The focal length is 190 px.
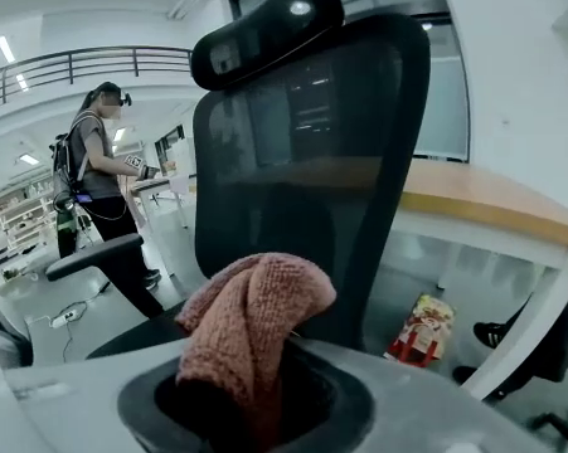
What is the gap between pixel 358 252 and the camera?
0.242m

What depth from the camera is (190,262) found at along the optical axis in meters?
1.537

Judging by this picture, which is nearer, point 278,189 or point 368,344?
point 278,189

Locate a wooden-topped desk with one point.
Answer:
[501, 210]

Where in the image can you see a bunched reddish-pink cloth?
(256,306)

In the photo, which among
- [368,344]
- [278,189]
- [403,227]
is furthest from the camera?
[368,344]

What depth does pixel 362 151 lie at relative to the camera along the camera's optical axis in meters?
0.227

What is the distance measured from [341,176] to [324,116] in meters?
0.088

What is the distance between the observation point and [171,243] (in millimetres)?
1962

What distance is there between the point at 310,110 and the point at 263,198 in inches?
6.21

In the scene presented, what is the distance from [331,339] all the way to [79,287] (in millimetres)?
2207

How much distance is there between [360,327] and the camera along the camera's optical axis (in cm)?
24.3

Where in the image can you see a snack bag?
(420, 329)

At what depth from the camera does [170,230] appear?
2.366 metres

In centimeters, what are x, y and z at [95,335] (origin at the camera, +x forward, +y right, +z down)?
(71.7, -114.5, 67.1)

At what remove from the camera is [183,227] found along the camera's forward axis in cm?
246.0

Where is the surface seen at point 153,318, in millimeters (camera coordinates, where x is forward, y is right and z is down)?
(407, -351, 253)

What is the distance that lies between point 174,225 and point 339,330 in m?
2.892

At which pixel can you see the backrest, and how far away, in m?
(312, 142), 0.264 m

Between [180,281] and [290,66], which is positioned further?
[180,281]

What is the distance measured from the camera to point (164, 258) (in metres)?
1.288
